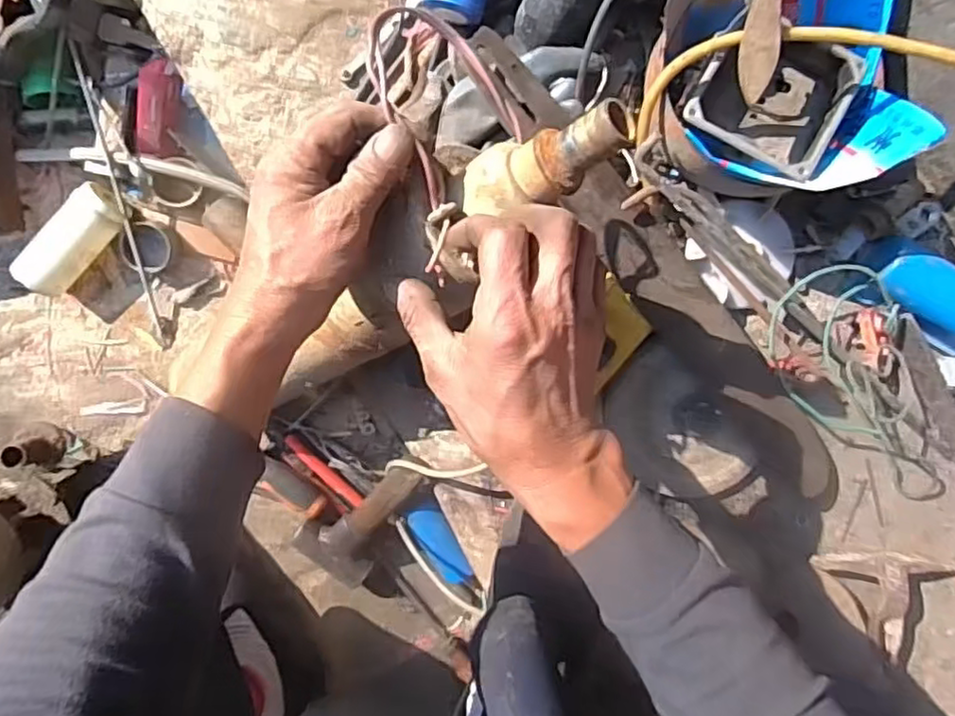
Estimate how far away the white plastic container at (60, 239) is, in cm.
69.1
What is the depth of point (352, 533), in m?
0.660
